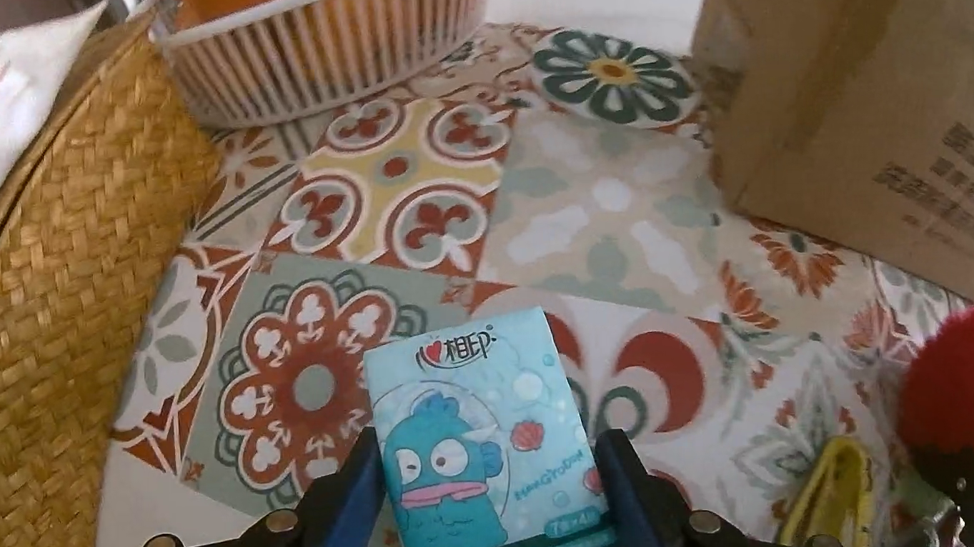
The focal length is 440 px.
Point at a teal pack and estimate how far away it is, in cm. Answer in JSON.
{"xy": [499, 506], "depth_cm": 9.5}
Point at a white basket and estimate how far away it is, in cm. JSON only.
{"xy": [309, 51], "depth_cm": 15.6}
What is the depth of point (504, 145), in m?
0.184
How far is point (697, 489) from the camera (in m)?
0.125
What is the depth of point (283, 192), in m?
0.176
